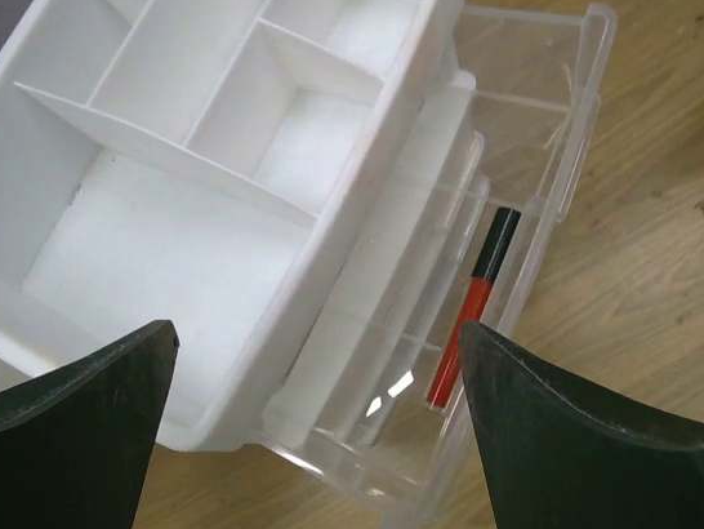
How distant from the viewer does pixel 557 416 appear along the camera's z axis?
8.6 centimetres

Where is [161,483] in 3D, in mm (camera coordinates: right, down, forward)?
(-162, 187, 422)

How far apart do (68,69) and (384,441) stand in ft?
1.022

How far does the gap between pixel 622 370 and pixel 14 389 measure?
1.170 feet

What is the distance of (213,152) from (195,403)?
0.331 ft

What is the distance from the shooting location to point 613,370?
346mm

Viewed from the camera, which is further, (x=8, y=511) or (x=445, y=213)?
(x=445, y=213)

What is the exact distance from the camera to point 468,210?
0.401 metres

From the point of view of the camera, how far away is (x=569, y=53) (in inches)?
9.34

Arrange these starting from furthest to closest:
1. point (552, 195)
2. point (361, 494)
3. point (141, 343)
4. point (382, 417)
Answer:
point (382, 417), point (552, 195), point (361, 494), point (141, 343)

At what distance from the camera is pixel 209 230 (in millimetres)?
232

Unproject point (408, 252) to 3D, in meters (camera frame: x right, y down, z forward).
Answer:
(0.031, -0.007, 0.279)

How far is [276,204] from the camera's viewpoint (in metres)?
0.204

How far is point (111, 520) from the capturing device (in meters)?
0.107

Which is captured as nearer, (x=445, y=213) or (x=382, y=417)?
(x=445, y=213)

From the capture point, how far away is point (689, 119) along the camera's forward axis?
1.263 feet

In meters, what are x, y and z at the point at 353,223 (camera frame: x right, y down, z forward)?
(0.001, -0.017, 0.209)

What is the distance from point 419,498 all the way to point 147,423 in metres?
0.110

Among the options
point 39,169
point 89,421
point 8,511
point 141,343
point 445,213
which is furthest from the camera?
point 445,213

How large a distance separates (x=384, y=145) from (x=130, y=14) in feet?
0.499

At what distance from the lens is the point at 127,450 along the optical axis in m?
0.114

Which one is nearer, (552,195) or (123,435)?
(123,435)

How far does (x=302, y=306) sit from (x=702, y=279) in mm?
300
